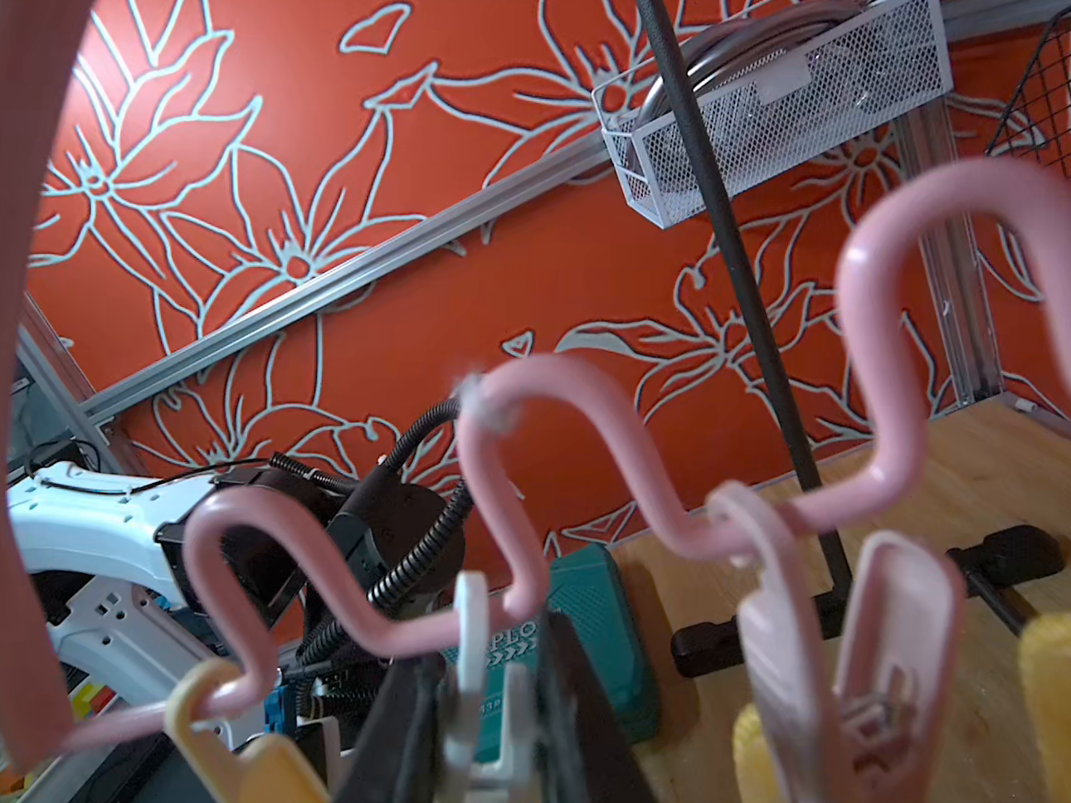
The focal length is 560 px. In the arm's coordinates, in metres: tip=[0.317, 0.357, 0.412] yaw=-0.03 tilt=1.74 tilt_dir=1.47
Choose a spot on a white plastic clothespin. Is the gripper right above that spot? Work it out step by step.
White plastic clothespin: at (474, 672)
Spot straight below the gripper: (491, 648)
Gap right in the image ~ -0.001 m
Gap up in the image ~ -0.007 m
Image right, in the arm's axes = (cos(yaw), sin(yaw)) = (cos(-0.03), sin(-0.03)) = (1.000, -0.030)
Image up, in the arm's axes = (-sin(yaw), cos(yaw)) = (0.030, 1.000)
Move = gap right * image right + gap up * image up = -0.001 * (1.000, -0.030) + (-0.007) * (0.030, 1.000) = (-0.001, -0.007) m
Target = tip + move = (0.317, 0.357) + (-0.001, -0.007) = (0.316, 0.350) m
Distance to move = sqrt((-0.001)**2 + (-0.007)**2) = 0.007 m
Lined up (within 0.02 m)? 0.007 < 0.02, so yes
